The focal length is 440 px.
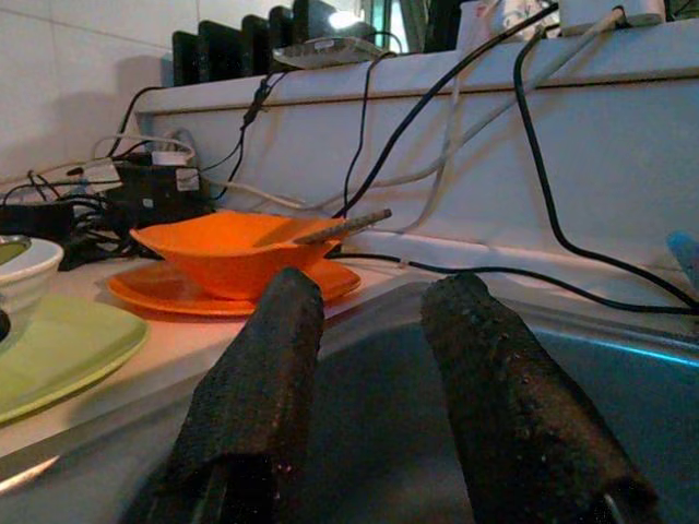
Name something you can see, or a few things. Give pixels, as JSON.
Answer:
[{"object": "orange plate", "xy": [165, 288]}, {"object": "orange bowl", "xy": [224, 251]}]

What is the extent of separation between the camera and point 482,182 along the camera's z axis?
1.474ft

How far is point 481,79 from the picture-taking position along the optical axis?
420 millimetres

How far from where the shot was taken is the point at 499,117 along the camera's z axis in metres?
0.42

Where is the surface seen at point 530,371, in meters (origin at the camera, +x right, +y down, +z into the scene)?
(0.027, 0.017, 0.065)

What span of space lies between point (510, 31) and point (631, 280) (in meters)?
0.25

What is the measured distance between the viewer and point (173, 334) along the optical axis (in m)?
0.32

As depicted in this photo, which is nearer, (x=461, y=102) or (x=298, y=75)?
(x=461, y=102)

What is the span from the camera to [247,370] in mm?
65

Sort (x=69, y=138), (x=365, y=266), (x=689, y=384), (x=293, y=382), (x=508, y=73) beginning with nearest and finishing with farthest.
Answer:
(x=293, y=382) → (x=689, y=384) → (x=508, y=73) → (x=365, y=266) → (x=69, y=138)

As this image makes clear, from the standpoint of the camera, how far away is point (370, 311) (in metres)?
0.38

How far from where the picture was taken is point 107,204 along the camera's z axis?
631 millimetres

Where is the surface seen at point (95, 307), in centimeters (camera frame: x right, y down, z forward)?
(-19.1, 3.8, 33.5)

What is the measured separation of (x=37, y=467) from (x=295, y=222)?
0.33 m

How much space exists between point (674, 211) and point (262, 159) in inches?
19.23

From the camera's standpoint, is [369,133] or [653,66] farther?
[369,133]

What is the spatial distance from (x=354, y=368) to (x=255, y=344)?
0.27 metres

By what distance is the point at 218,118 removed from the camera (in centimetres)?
68.9
